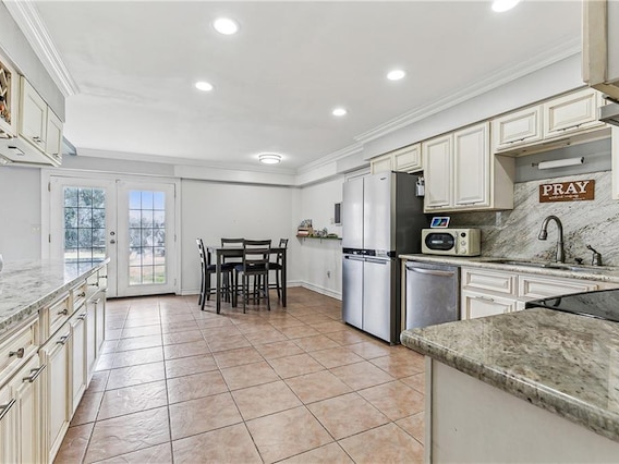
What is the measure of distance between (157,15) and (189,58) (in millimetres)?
467

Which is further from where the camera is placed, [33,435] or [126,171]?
[126,171]

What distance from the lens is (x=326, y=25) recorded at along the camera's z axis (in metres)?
2.07

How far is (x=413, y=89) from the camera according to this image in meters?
2.98

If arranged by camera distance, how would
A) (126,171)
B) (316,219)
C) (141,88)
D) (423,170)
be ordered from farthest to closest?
(316,219), (126,171), (423,170), (141,88)

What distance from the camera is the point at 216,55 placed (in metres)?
2.40

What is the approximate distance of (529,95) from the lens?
8.43ft

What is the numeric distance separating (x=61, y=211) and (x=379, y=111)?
4.95m

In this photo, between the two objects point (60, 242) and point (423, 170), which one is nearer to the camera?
point (423, 170)

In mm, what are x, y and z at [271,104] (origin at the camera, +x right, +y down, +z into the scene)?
(-378, -1284, 3327)

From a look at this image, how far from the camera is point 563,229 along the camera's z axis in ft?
8.84

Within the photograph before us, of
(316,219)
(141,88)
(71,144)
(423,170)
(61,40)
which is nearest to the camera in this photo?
(61,40)

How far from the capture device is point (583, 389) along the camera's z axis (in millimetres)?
545

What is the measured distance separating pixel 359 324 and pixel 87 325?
2.63 meters

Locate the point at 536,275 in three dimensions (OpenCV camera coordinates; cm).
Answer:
(158, 30, 231)

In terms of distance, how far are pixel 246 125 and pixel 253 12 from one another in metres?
2.08

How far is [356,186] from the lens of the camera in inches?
152

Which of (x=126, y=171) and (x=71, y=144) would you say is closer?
(x=71, y=144)

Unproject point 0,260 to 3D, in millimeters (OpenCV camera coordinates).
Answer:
(-1906, 179, 2045)

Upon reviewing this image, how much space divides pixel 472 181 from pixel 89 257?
5563mm

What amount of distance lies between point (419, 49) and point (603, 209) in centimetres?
182

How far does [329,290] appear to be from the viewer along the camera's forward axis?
5988 mm

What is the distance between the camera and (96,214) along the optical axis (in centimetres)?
536
